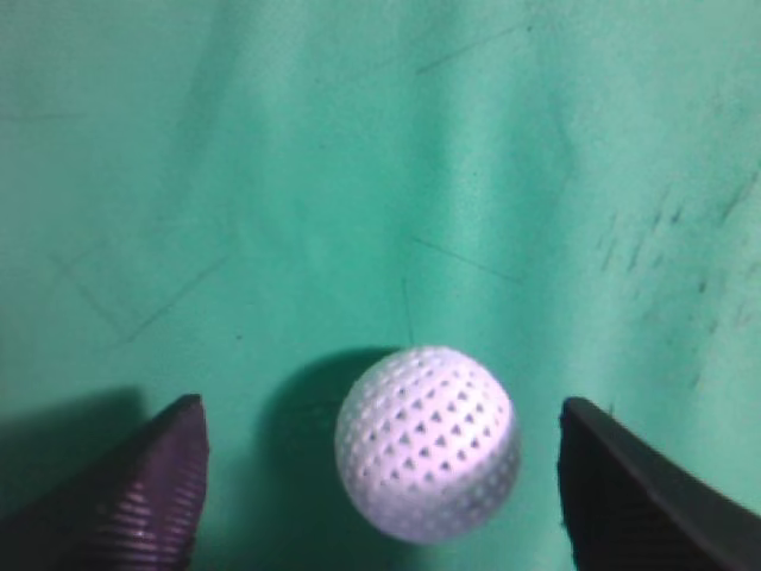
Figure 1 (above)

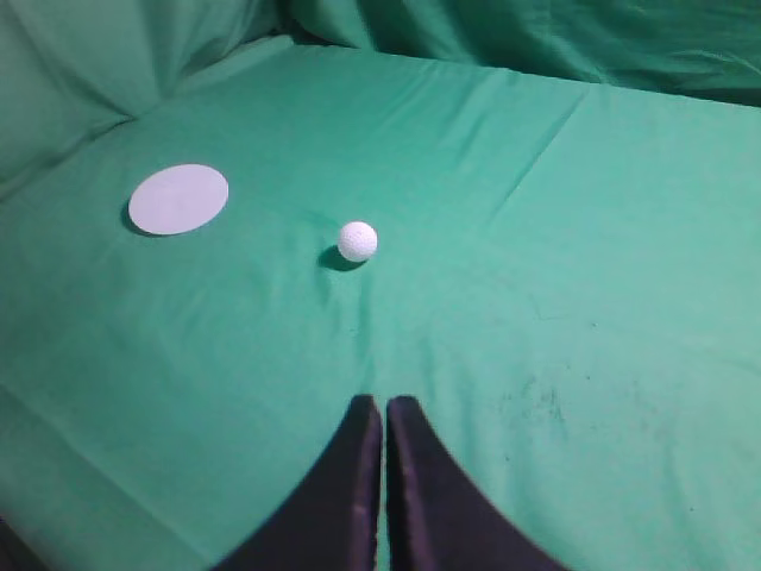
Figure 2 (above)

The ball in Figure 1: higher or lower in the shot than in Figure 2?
lower
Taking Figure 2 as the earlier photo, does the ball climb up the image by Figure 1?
no
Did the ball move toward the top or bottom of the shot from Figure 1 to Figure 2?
top
